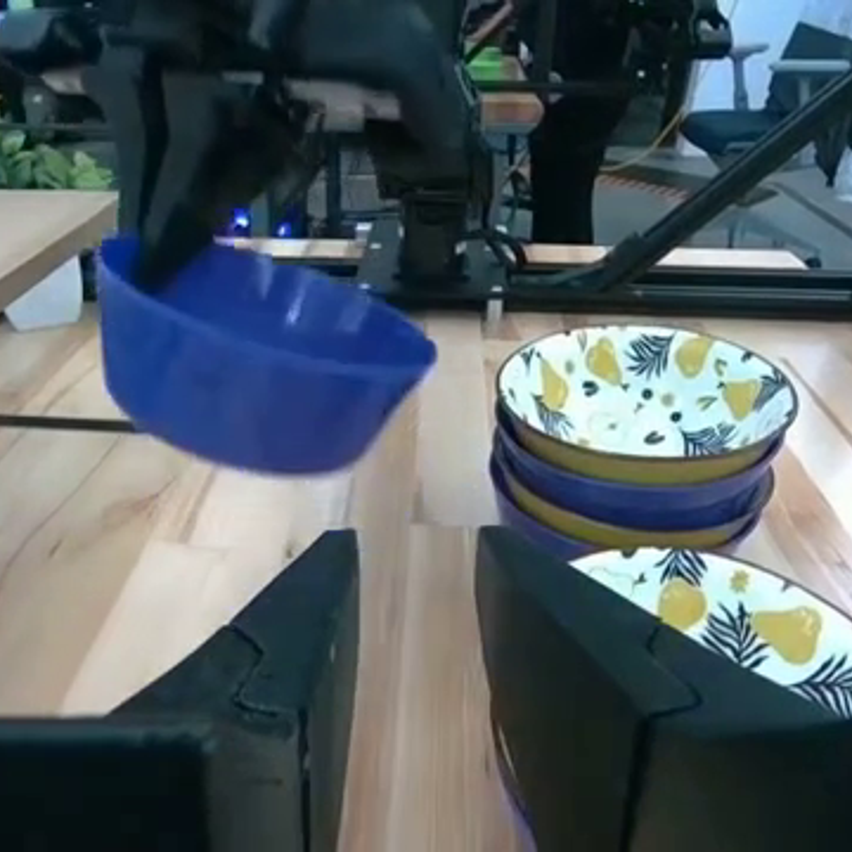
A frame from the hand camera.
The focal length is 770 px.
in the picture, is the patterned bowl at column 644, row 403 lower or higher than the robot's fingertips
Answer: higher
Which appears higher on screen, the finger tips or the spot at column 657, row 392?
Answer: the spot at column 657, row 392
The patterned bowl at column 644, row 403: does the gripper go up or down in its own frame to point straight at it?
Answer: down
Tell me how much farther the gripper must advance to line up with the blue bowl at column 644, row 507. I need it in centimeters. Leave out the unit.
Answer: 17.1
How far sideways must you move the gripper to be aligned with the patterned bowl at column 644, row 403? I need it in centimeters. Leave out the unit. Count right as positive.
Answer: 13.1
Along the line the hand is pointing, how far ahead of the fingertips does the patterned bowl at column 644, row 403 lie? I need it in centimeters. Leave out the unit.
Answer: 26.0
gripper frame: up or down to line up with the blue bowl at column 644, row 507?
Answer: down
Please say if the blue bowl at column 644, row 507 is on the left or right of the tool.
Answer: right
